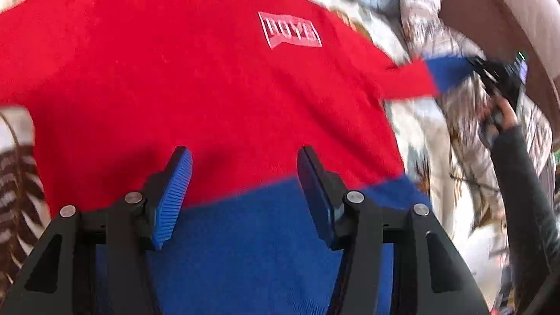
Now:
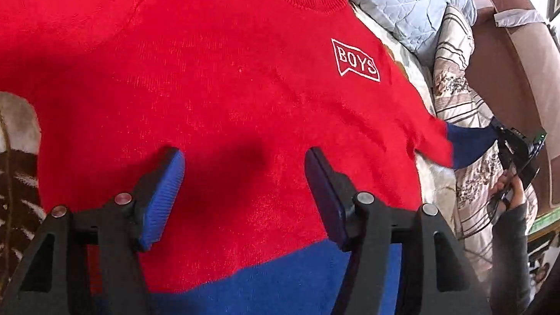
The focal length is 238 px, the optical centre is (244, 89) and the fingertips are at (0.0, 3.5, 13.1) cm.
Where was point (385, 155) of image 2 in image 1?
[346, 113]
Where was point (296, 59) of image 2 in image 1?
[229, 43]
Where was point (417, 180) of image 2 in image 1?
[390, 130]
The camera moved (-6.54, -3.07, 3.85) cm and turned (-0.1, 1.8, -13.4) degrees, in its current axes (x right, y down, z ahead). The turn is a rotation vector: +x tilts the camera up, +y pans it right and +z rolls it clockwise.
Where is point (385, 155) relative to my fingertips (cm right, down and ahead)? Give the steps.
Same point in image 1: (346, 113)
Lens distortion: too large to triangulate
Estimated depth ≈ 20.7 cm
Right of the camera ≈ 14.5 cm
Down from the camera ≈ 6.8 cm
Offset = (right, down, depth) - fingertips = (14.5, 6.8, 20.7) - (0.0, 3.5, 13.1) = (14.5, 3.3, 7.6) cm
Between the fingers? no
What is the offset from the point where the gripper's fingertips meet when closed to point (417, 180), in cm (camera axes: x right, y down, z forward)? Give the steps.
Same point in image 1: (390, 130)
Lens distortion: too large to triangulate
Estimated depth ≈ 23.5 cm
Right of the camera ≈ 22.8 cm
Down from the camera ≈ 12.0 cm
Offset = (right, down, depth) - fingertips = (22.8, 12.0, 23.5) - (0.0, 3.5, 13.1) = (22.8, 8.5, 10.4) cm
Between the fingers? no
